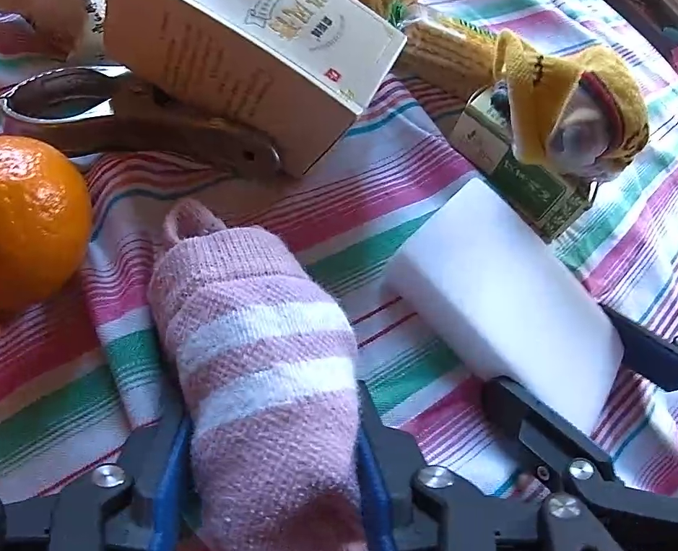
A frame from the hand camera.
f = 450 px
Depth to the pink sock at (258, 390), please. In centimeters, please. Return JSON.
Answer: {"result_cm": 8.9}
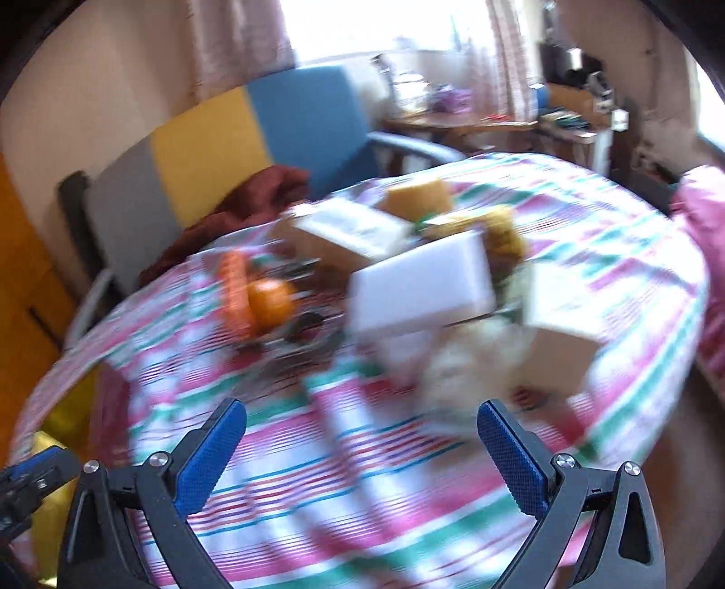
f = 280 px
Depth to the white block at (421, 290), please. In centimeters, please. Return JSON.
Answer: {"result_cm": 17.3}
